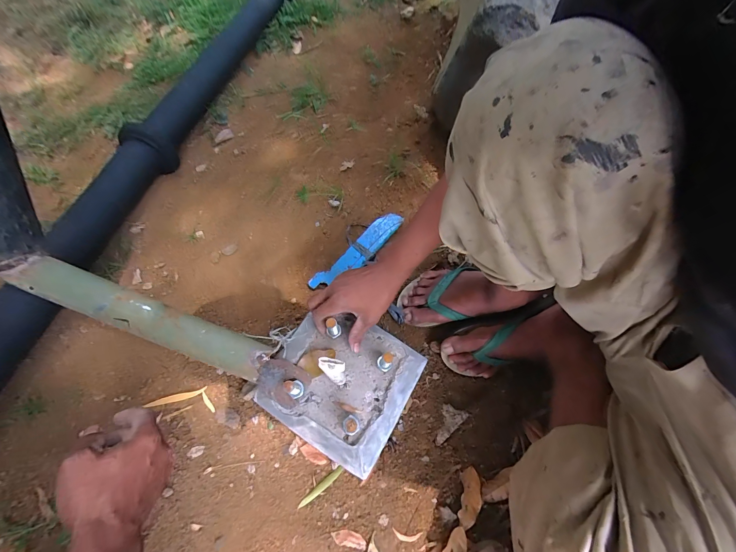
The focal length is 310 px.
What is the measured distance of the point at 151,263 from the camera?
66.9 cm

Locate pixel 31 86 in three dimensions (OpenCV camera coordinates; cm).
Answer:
(-100.2, -56.5, 91.9)

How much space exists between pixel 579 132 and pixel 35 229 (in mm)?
618

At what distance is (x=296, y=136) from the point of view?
0.840m

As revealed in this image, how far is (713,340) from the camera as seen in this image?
10.33 inches

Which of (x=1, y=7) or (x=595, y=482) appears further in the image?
(x=1, y=7)

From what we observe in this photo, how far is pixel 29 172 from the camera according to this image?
0.797 meters

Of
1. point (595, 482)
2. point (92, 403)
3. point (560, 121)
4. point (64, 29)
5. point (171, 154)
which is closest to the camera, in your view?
point (560, 121)

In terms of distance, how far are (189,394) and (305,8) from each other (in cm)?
140.2

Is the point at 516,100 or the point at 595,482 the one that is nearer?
the point at 516,100

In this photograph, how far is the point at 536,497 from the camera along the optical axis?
350 mm

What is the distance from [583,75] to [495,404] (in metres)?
0.511

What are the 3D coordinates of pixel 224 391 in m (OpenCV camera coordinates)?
(-0.253, 0.203, 0.543)

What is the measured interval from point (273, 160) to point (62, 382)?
24.75 inches

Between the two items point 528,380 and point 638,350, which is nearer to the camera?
point 638,350

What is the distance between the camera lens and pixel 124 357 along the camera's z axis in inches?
22.68

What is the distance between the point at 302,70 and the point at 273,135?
34.6cm

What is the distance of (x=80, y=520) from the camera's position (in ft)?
0.856

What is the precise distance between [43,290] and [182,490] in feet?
1.124

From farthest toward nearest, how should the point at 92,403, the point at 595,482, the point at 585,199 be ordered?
the point at 92,403
the point at 595,482
the point at 585,199

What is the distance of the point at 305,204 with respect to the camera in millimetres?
715

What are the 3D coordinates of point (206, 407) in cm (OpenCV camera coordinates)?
(-27.5, 22.3, 52.4)

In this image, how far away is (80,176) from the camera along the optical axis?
2.680 ft
